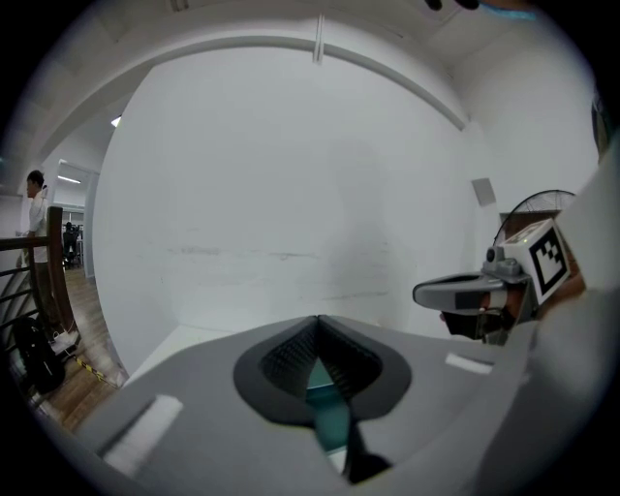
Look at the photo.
* **the surface at (403, 175) / the surface at (224, 298) distance:** 84.2 cm.
* **measured depth of the surface at (279, 250):** 45.2 cm.
* **depth reading for the surface at (224, 298):** 42.3 cm.
* **the surface at (428, 334) or the surface at (394, 288) in front:** The surface at (394, 288).
* **camera depth of the surface at (403, 175):** 53.5 cm.
* **the surface at (326, 228) distance from lens:** 47.9 cm.
* **measured depth of the surface at (268, 201):** 43.3 cm.
